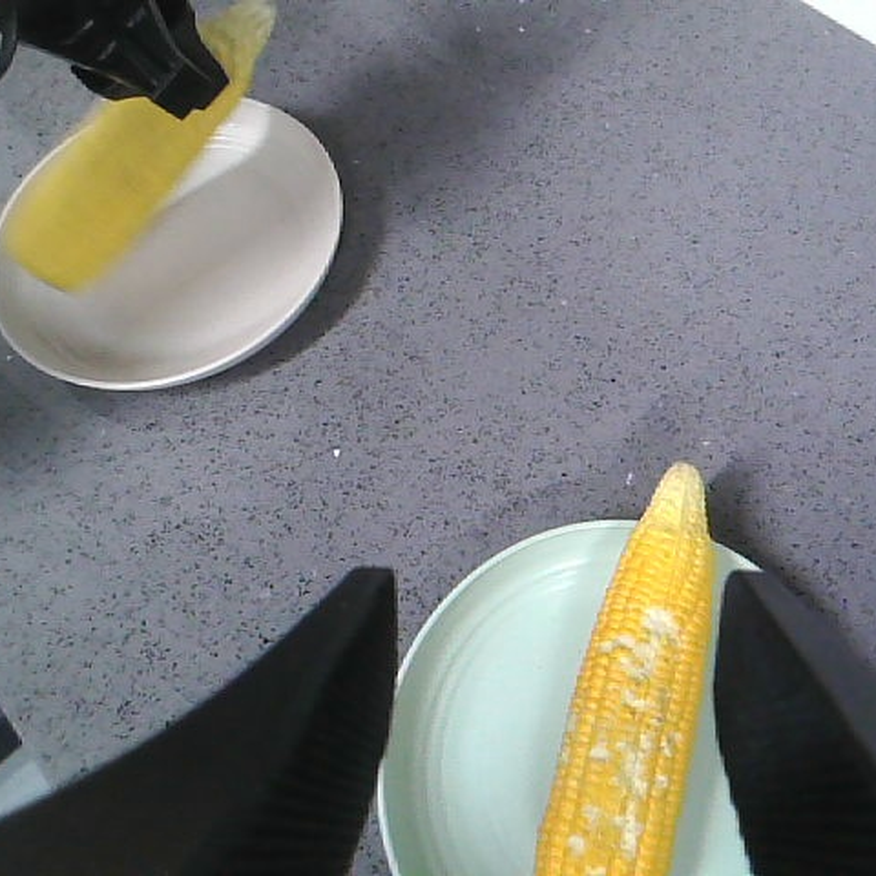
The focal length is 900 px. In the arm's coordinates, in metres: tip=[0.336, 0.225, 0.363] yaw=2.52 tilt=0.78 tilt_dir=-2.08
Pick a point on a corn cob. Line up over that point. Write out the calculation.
Corn cob: pixel (617, 798)
Spot straight below the gripper: (617, 738)
Gap right in the image ≈ 0.000 m
Gap up in the image ≈ -0.021 m
Image right, in the arm's axes = (cos(yaw), sin(yaw)) = (cos(2.52), sin(2.52)) = (-0.813, 0.582)
Image up, in the arm's axes = (-sin(yaw), cos(yaw)) = (-0.582, -0.813)
Move = gap right × image right + gap up × image up = 0.000 × (-0.813, 0.582) + (-0.021) × (-0.582, -0.813) = (0.012, 0.017) m
Goal = tip + move = (0.336, 0.225) + (0.012, 0.017) = (0.348, 0.242) m
Length of the move = √(0.012² + 0.017²) = 0.021 m
Lined up to begin with (within 0.02 m)? 0.021 ≥ 0.02, so no
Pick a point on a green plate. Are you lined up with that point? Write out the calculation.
Green plate: pixel (491, 665)
Spot straight below the gripper: (617, 738)
Gap right in the image ≈ -0.055 m
Gap up in the image ≈ 0.032 m
Image right, in the arm's axes = (cos(yaw), sin(yaw)) = (cos(2.52), sin(2.52)) = (-0.813, 0.582)
Image up, in the arm's axes = (-sin(yaw), cos(yaw)) = (-0.582, -0.813)
Move = gap right × image right + gap up × image up = -0.055 × (-0.813, 0.582) + 0.032 × (-0.582, -0.813) = (0.026, -0.058) m
Goal = tip + move = (0.336, 0.225) + (0.026, -0.058) = (0.362, 0.167) m
Length of the move = √(0.026² + (-0.058)²) = 0.064 m
Lined up (within 0.02 m)? 0.064 ≥ 0.02, so no
